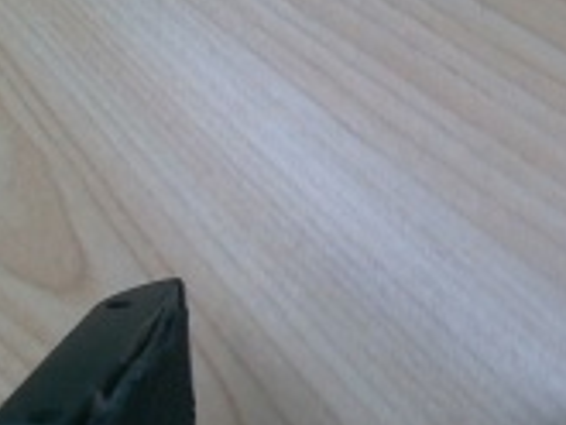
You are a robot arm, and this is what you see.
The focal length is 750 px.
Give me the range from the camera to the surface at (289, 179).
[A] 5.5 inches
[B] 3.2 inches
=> [A]
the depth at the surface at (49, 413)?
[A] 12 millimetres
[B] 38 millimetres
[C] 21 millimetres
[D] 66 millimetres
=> [D]
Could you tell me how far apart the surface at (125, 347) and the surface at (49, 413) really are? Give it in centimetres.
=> 1.4 centimetres
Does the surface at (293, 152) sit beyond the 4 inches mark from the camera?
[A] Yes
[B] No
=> [A]
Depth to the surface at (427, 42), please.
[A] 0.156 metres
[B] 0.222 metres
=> [A]
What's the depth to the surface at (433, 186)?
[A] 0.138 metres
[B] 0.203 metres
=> [A]
